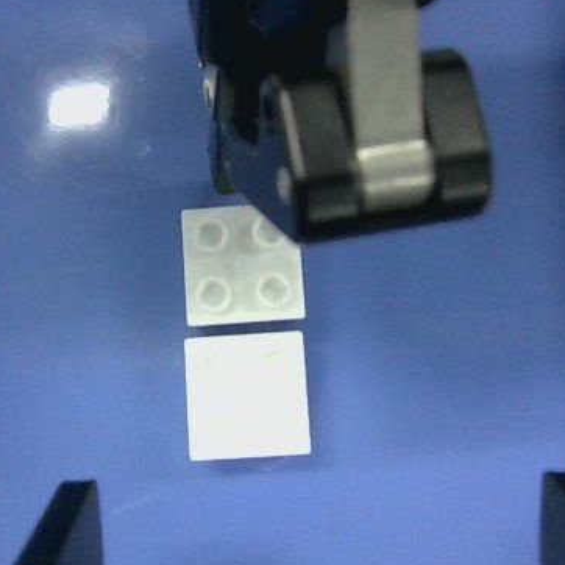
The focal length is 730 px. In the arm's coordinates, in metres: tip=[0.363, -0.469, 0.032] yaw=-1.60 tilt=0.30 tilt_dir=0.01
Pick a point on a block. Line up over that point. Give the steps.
Block: pixel (247, 381)
Spot straight below the gripper: (306, 465)
Offset right in the image ~ -0.016 m
Offset up in the image ~ 0.025 m
Image right, in the arm's axes = (cos(yaw), sin(yaw)) = (cos(-1.60), sin(-1.60)) = (-0.029, -1.000)
Image up, in the arm's axes = (-sin(yaw), cos(yaw)) = (1.000, -0.029)
Move = offset right * image right + offset up * image up = -0.016 * (-0.029, -1.000) + 0.025 * (1.000, -0.029) = (0.025, 0.015) m
Target = tip + move = (0.363, -0.469) + (0.025, 0.015) = (0.388, -0.454) m
Distance to move = sqrt(0.025**2 + 0.015**2) = 0.029 m
Lined up before moving (within 0.02 m)? 0.029 >= 0.02, so no
